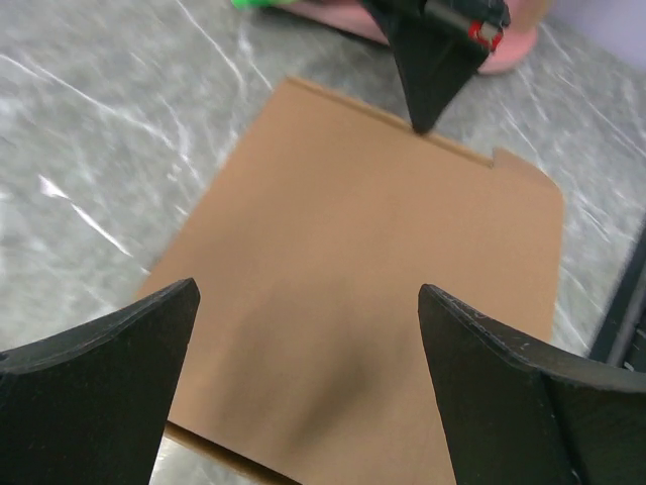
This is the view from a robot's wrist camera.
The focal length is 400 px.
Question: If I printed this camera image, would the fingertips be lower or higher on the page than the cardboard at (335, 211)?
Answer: The fingertips are lower in the camera image.

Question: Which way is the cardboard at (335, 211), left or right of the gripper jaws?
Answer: From the hand's current position, the cardboard at (335, 211) is to the right.

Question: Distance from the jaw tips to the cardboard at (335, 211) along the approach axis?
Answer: The remaining forward travel before the fingers are even with the cardboard at (335, 211) is 11.1 centimeters.

